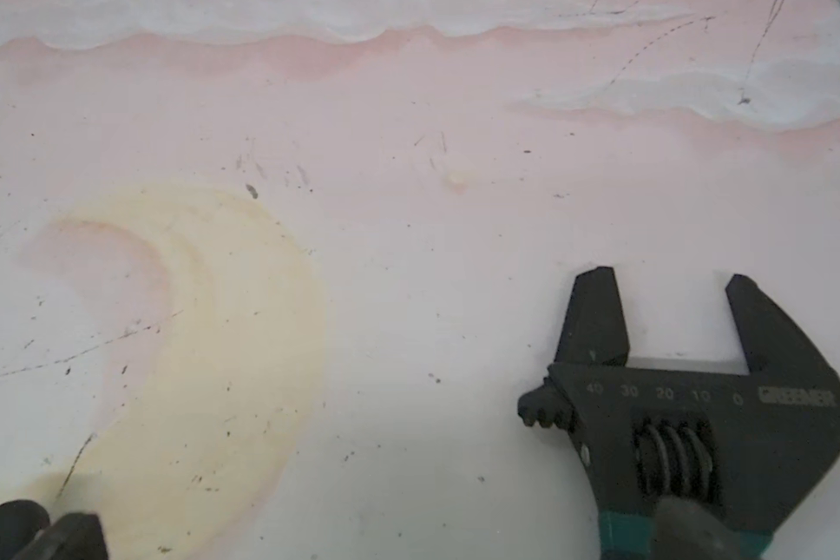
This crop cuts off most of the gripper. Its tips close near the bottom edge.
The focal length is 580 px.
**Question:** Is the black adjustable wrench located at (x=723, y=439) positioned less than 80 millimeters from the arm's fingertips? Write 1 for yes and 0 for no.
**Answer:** 0

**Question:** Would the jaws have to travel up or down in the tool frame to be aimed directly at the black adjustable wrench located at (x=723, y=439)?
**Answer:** down

